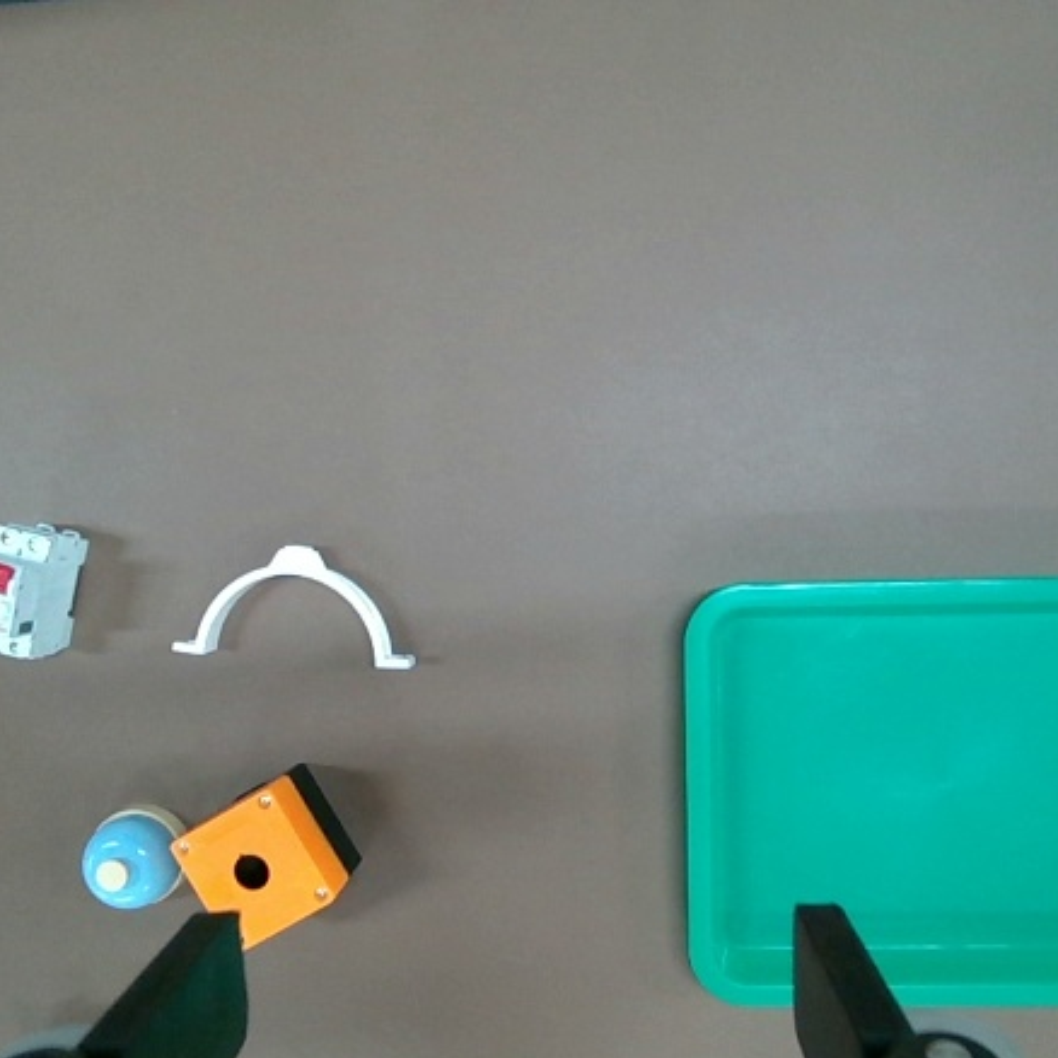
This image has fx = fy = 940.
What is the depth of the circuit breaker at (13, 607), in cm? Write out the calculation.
True size ≈ 7.7 cm
Edge pixels: (5, 652), (29, 527)
Apparent size = √((29 − 5)² + (652 − 527)²) = 127 px
Distance = focal length × true size / apparent size = 940 × 7.7 / 127 = 57.0 cm
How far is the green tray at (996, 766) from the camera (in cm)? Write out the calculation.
True size ≈ 26.3 cm
Edge pixels: (965, 580), (965, 1003)
Apparent size = 1003 − 580 = 423 px
Distance = focal length × true size / apparent size = 940 × 26.3 / 423 = 58.4 cm
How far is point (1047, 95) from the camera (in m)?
0.554
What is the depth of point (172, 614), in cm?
60.3
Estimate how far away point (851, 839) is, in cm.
59.2
